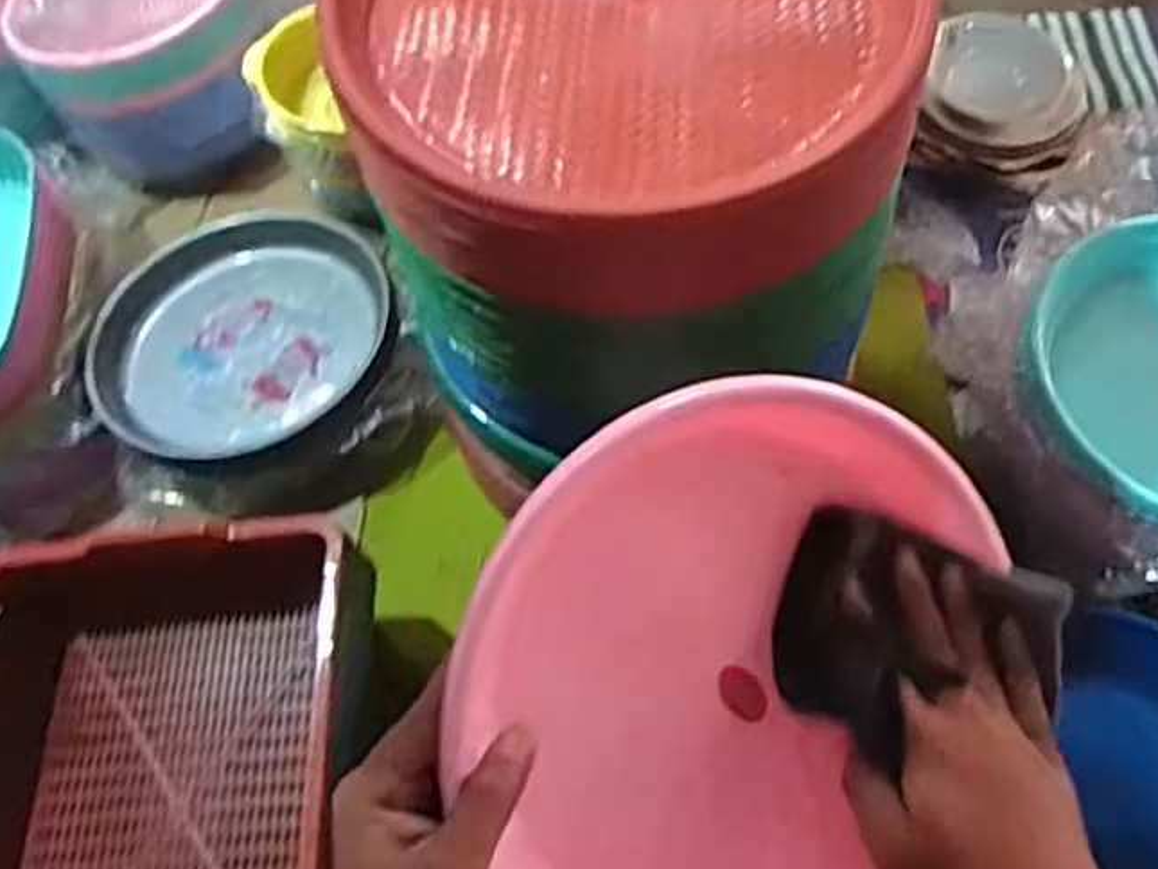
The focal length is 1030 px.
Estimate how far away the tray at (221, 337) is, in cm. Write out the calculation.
Edges: (90, 333), (397, 333)
Physical size ~ 30.4 cm
Apparent size = 397 - 90 = 307 px
Distance = focal length * physical size / apparent size = 1030 * 30.4 / 307 = 102.0 cm
